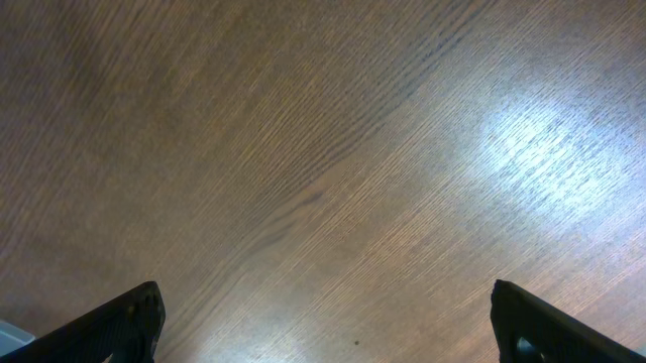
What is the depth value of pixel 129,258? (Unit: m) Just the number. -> 0.29
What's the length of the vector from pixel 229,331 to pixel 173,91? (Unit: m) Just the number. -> 0.23
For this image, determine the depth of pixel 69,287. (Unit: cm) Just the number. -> 30
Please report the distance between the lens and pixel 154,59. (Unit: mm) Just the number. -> 236
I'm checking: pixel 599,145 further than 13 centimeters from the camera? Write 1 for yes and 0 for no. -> 1
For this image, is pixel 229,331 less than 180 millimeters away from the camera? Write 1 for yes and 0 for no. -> 0
